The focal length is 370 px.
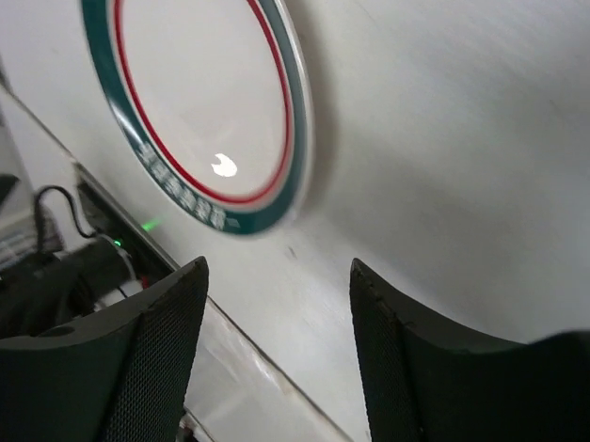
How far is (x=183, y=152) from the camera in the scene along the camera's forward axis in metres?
0.251

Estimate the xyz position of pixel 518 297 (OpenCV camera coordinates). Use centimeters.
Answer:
(8.6, 3.0, 14.1)

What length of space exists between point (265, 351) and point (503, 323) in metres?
0.224

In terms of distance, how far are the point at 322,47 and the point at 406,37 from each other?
35 millimetres

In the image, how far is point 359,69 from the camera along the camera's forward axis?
0.458ft

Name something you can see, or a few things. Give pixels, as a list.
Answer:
- dark green rim band (297,100)

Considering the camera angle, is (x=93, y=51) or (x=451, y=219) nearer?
(x=451, y=219)

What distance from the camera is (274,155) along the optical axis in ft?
0.630

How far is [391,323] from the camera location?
0.088 metres

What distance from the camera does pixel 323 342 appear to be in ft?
0.837

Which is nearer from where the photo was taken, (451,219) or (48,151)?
(451,219)

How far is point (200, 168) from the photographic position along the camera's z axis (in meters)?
0.247

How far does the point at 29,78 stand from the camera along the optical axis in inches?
15.70

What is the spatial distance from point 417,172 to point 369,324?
0.065 m

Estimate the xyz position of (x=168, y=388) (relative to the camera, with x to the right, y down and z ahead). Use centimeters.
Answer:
(-3.6, 4.8, 10.4)

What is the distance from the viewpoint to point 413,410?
0.238 feet

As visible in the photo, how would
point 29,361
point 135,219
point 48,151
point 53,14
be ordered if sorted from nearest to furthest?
point 29,361
point 53,14
point 135,219
point 48,151

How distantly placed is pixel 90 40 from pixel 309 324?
0.770 feet
